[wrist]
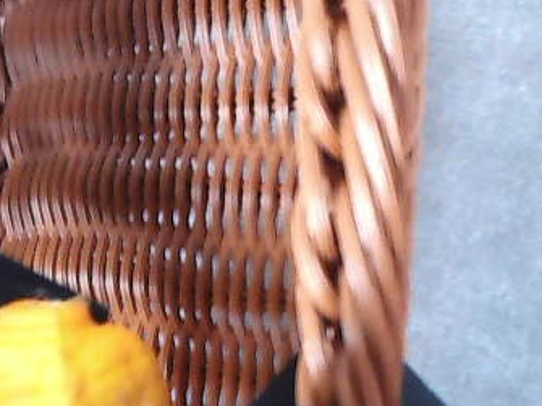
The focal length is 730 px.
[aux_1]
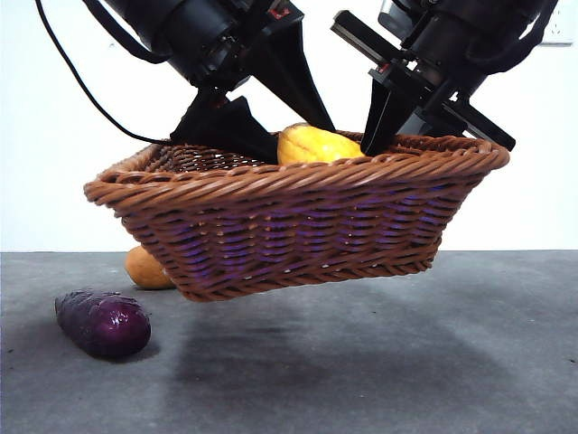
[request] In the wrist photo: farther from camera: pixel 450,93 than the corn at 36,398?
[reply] Yes.
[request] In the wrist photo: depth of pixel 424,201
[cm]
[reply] About 26.2 cm from the camera.
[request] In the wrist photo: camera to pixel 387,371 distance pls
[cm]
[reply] Roughly 9.2 cm.
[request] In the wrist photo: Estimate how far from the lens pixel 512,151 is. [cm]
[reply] Looks like 24.8 cm.
